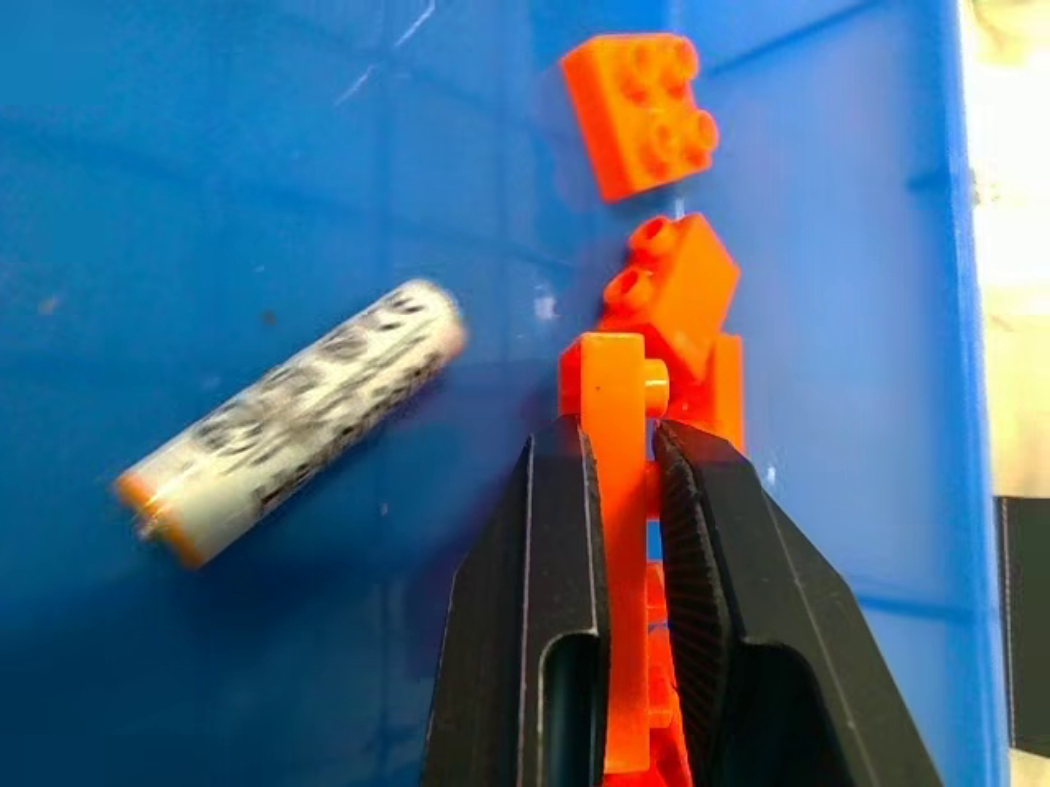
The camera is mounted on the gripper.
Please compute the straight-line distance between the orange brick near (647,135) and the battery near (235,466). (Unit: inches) 4.1
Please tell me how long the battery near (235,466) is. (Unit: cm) 5.4
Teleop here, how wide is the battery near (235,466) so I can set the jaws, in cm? 1.5
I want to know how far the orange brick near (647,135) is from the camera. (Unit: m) 0.134
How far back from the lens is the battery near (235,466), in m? 0.081
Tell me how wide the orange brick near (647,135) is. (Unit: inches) 1.0
